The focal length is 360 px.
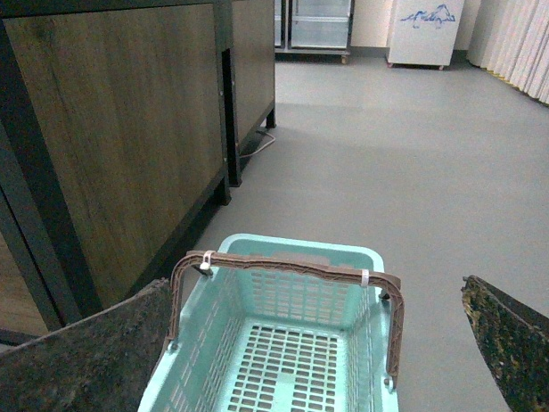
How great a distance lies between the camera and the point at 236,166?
3.654ft

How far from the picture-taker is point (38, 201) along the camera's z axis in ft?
1.301

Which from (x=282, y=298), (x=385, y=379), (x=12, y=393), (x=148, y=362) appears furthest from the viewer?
(x=282, y=298)

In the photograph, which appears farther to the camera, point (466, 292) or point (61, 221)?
point (61, 221)

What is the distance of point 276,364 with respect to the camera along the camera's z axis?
63.7cm

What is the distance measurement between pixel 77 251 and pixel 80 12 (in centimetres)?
29.5

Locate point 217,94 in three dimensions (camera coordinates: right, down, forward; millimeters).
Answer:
(-152, -298, 963)

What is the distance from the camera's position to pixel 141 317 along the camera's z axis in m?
0.083

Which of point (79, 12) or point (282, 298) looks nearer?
point (79, 12)

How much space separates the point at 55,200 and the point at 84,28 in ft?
0.706

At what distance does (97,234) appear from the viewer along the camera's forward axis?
49.8 centimetres

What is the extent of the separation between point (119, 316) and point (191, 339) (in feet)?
1.481

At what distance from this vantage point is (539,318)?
0.245ft

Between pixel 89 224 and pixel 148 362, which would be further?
pixel 89 224

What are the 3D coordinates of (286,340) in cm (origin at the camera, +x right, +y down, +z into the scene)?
(2.3, 25.6, 67.2)

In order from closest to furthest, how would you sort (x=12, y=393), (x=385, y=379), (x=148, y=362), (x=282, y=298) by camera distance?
(x=12, y=393) → (x=148, y=362) → (x=385, y=379) → (x=282, y=298)

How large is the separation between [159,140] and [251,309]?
0.372 m

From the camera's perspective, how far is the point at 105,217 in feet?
1.686

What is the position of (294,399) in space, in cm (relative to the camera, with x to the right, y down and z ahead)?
(3.3, 32.4, 58.4)

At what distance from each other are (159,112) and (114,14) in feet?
0.604

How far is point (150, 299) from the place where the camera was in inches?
3.39

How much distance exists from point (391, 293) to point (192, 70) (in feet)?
2.127

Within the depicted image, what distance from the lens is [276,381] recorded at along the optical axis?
60.9 cm
